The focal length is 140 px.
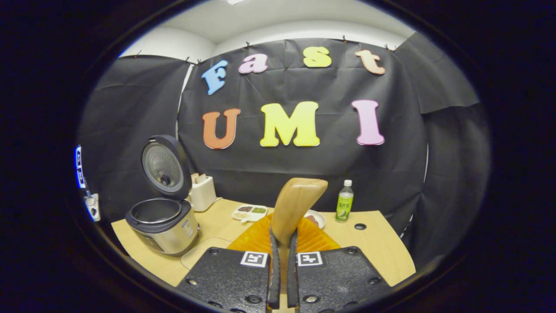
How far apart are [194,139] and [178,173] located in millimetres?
717

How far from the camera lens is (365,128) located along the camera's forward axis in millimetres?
680

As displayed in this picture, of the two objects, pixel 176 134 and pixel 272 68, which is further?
pixel 176 134

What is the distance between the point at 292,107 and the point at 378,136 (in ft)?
1.844

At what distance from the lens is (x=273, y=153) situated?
0.858m

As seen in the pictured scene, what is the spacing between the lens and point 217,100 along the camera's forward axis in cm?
91.6

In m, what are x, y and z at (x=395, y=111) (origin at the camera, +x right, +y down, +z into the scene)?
(0.718, -0.336, 0.602)

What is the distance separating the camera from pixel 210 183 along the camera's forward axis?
0.747m

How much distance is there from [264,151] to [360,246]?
76.6 cm

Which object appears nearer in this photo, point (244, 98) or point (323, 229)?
point (323, 229)

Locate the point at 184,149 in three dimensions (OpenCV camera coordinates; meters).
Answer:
(-0.803, -0.091, 0.971)

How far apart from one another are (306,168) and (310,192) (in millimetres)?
725

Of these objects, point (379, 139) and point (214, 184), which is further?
point (214, 184)

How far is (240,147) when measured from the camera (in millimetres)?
897

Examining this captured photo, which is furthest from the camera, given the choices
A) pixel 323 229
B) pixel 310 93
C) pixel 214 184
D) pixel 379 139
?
pixel 214 184

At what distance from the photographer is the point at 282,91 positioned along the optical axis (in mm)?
831

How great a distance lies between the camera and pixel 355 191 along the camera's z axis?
71.8 centimetres

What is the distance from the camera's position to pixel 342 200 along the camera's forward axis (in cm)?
52.4

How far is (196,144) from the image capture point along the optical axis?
37.70 inches

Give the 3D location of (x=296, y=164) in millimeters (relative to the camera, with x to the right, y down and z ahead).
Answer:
(96, 35, 824)

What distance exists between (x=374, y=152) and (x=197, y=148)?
47.91 inches

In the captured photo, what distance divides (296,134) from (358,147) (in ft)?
1.227

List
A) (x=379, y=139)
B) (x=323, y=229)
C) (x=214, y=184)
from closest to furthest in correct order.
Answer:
(x=323, y=229) < (x=379, y=139) < (x=214, y=184)
